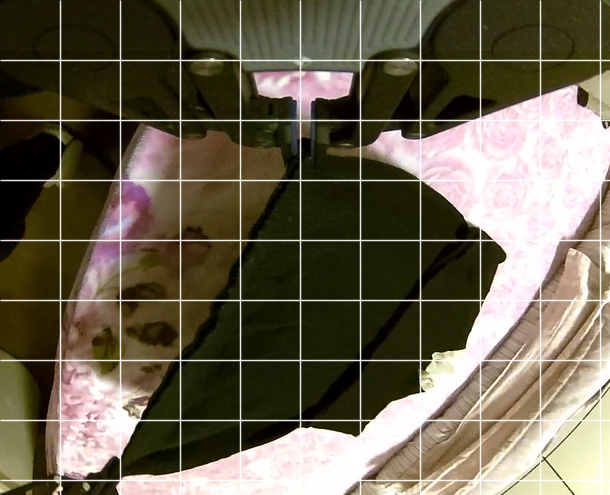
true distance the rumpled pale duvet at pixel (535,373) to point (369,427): 38 centimeters
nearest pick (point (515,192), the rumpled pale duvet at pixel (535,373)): point (515,192)
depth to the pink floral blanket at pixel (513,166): 42 centimeters
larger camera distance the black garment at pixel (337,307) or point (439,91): the black garment at pixel (337,307)
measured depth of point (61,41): 4 centimeters
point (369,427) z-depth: 61 centimeters
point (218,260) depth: 32 centimeters
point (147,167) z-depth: 26 centimeters
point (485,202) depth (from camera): 42 centimeters
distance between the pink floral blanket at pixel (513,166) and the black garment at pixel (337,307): 34 centimeters
